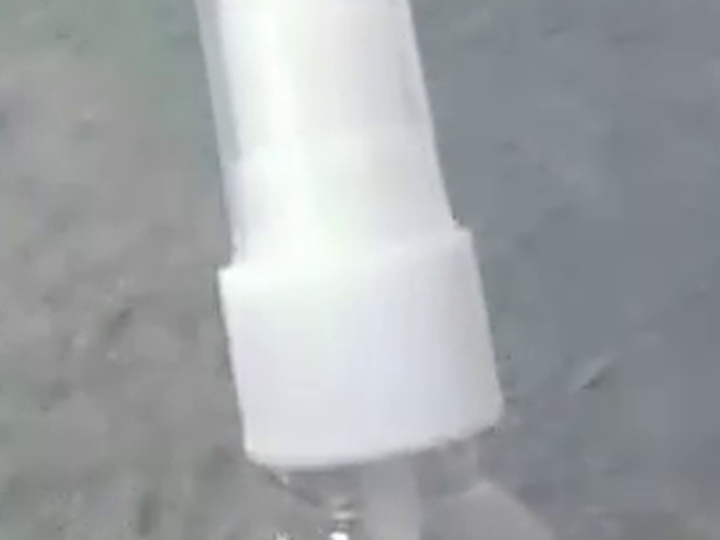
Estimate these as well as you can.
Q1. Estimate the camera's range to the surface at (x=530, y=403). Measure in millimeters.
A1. 317 mm.

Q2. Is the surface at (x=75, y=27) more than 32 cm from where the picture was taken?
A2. Yes.

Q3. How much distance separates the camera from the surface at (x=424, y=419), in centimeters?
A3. 11.8 cm.

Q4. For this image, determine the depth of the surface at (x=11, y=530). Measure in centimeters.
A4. 30.4 cm.

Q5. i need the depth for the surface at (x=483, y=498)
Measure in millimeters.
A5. 125 mm.

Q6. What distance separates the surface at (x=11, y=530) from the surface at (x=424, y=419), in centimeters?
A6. 21.5 cm.

